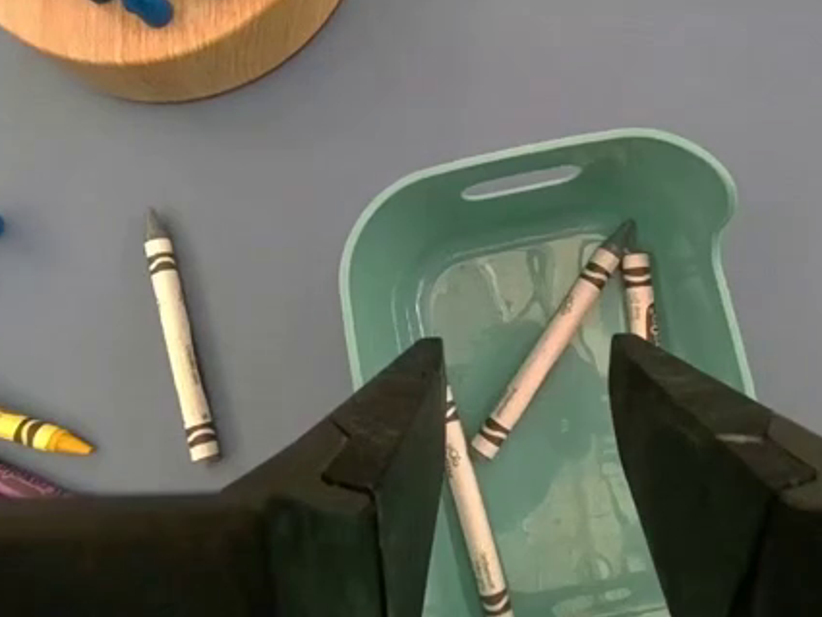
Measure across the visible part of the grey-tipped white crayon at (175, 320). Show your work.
Physical size ≈ 8.9 cm
Opposite edges: (151, 209), (206, 459)
Size in the image = √((206 − 151)² + (459 − 209)²) = 256 px
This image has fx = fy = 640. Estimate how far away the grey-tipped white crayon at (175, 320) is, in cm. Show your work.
Distance from the camera = focal length × physical size ÷ size in the image = 640 × 8.9 ÷ 256 = 22.2 cm
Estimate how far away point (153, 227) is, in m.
0.224
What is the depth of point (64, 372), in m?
0.223
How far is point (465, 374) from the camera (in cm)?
21.4
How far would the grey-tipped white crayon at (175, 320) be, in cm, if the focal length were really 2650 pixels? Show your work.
Distance from the camera = focal length × physical size ÷ size in the image = 2650 × 8.9 ÷ 256 = 92.1 cm
